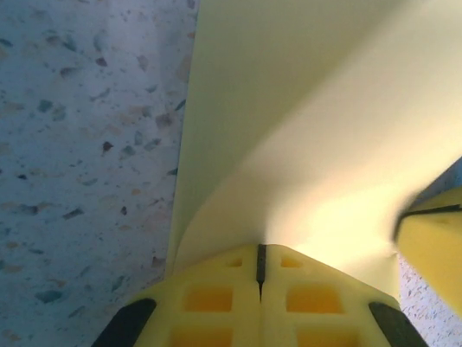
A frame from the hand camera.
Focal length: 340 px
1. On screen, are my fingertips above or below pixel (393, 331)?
Above.
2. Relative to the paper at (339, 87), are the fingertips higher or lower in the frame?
Lower.
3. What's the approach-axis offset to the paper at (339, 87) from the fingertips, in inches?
~0.9 in.
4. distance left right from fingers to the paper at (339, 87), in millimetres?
Right: 21 mm.
